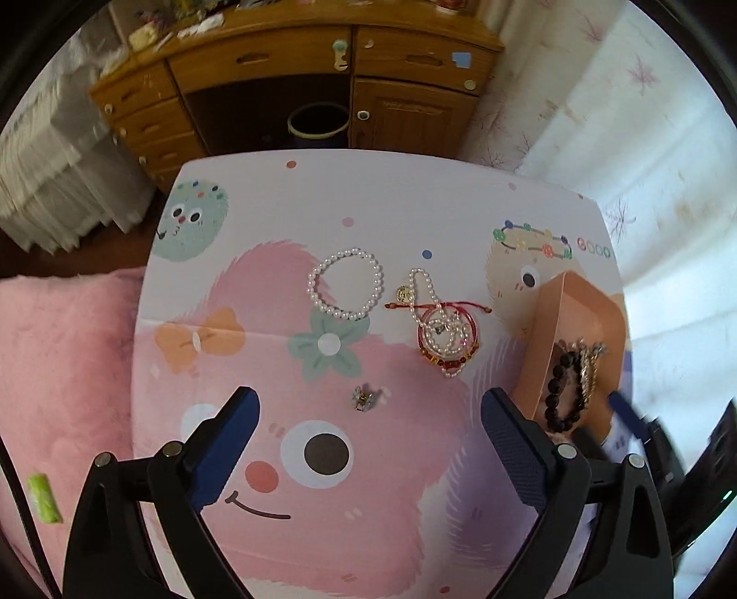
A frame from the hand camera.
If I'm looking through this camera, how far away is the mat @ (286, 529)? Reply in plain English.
Maybe 21.6 centimeters.

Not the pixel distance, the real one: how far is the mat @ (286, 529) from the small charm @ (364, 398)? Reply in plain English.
Estimated: 16.4 centimeters.

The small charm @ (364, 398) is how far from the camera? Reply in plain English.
Roughly 25.4 centimeters from the viewpoint.

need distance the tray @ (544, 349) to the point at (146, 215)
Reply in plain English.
Somewhere around 145.2 centimeters.

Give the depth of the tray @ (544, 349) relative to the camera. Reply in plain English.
Roughly 23.9 centimeters.

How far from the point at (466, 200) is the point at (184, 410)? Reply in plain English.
About 39.9 centimeters apart.

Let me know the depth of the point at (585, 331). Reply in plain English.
It's 28.4 centimeters away.

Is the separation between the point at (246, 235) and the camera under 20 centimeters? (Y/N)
N

